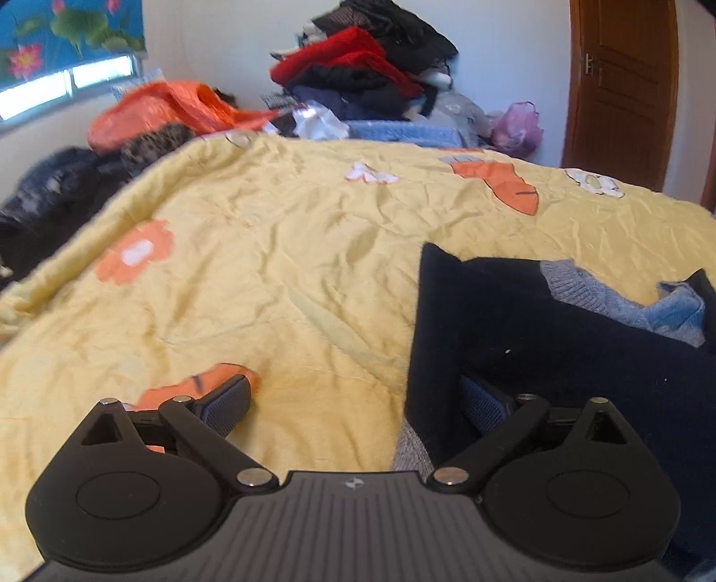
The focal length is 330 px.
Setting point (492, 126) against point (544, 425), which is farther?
point (492, 126)

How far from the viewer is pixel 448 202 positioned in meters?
0.310

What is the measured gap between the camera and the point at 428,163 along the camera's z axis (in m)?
0.404

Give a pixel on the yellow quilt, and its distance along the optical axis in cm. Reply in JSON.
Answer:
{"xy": [268, 268], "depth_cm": 23.4}

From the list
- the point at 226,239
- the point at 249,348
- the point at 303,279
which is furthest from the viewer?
the point at 226,239

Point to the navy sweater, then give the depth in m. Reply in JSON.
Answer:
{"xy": [559, 340], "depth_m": 0.146}

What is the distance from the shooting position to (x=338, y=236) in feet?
0.854

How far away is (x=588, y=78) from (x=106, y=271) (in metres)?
2.391

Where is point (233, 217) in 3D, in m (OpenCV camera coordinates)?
(-0.113, -0.077, 0.299)

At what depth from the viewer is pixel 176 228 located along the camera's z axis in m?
0.290

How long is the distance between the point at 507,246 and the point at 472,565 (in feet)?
0.847

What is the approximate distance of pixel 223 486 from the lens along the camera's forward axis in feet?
0.201

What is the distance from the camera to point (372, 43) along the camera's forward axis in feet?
3.855

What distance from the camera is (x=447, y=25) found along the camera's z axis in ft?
4.801

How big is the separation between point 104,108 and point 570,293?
2253mm

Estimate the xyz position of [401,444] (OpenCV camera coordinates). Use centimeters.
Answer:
(2.0, 5.9, 12.7)

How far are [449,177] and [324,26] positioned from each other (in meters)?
1.542

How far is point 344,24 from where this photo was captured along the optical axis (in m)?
1.199
